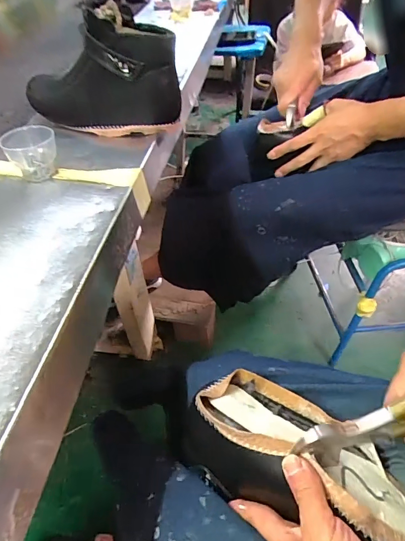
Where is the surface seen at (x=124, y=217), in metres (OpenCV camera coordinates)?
(-0.093, -0.062, 0.446)

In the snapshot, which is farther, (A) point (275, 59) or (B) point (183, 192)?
(A) point (275, 59)

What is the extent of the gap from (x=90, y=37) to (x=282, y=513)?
23.12 inches

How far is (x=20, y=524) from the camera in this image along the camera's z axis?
10.02 inches

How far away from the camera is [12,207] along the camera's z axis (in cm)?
45.4

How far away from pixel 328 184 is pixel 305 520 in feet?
1.709

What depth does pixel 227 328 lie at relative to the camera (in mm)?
1095

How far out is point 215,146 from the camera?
741 mm

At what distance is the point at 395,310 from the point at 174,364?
0.687m

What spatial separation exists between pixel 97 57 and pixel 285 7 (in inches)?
69.24

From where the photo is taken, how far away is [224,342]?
1066 millimetres

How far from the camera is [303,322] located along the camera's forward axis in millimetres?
1128

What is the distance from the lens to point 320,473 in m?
0.303

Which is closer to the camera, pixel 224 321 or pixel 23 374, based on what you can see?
pixel 23 374

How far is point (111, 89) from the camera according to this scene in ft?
1.792

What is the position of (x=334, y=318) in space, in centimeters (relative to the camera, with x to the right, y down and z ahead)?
(35.4, 12.8, 100.2)

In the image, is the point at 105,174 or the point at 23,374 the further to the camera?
the point at 105,174

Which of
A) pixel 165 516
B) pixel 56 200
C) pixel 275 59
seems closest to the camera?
pixel 165 516

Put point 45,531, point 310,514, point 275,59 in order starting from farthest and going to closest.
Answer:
point 275,59
point 45,531
point 310,514

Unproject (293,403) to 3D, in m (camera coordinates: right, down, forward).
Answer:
(0.095, 0.138, 0.387)

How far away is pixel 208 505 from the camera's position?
0.353 metres

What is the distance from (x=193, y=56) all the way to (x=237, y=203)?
67.9 cm

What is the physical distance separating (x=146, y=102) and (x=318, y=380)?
45.8 centimetres
